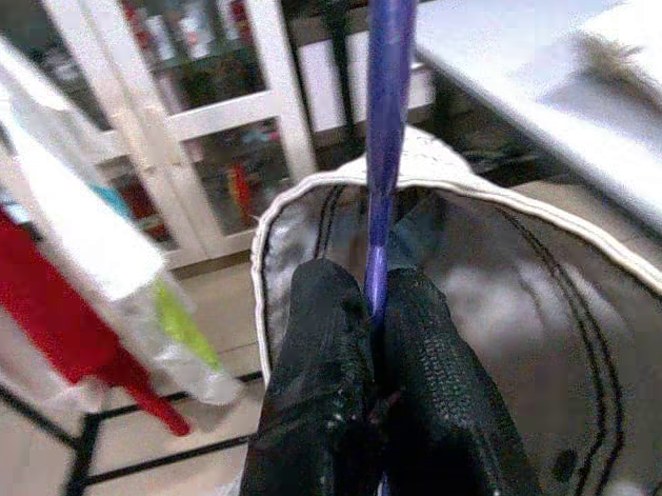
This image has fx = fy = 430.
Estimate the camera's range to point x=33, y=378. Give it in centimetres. 59.6 centimetres
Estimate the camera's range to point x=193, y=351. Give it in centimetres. 59.4 centimetres
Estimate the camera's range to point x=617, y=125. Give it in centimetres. 21.4 centimetres
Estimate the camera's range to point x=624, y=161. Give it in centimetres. 19.4 centimetres
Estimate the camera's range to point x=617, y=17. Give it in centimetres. 22.4 centimetres
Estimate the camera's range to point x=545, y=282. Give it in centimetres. 10.9 centimetres
